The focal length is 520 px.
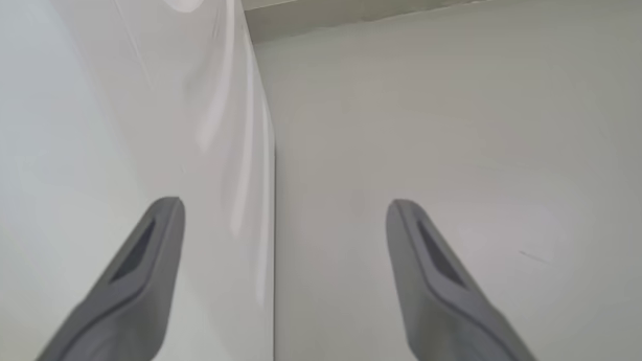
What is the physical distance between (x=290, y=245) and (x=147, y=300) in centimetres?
56.7

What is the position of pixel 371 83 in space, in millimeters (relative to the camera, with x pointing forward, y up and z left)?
(899, 170, -85)

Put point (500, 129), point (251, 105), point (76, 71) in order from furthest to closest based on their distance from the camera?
1. point (500, 129)
2. point (251, 105)
3. point (76, 71)

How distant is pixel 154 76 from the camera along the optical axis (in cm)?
28.5

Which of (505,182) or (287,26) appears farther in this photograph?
(287,26)

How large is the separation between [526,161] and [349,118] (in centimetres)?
27.0

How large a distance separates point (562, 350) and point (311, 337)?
23.9 centimetres

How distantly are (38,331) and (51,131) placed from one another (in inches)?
7.08

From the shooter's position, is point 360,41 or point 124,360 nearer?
point 124,360

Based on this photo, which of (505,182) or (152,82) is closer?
(152,82)

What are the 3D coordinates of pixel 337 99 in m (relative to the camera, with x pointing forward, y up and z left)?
(0.876, 0.138, -0.025)

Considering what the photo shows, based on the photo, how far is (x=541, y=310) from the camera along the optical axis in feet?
1.75

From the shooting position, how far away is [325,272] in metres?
0.61

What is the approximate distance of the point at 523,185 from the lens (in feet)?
2.18

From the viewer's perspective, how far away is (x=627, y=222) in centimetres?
59.9

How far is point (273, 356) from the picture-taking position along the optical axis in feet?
1.69

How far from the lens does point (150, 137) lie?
0.883ft

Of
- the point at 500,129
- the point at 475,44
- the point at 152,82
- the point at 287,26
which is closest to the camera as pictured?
the point at 152,82

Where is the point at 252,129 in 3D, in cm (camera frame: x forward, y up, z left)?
(59.0, 6.0, 8.1)

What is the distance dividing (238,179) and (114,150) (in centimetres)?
23.5

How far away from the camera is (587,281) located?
551 mm

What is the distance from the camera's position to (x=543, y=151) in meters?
0.71

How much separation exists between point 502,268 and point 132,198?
0.44m
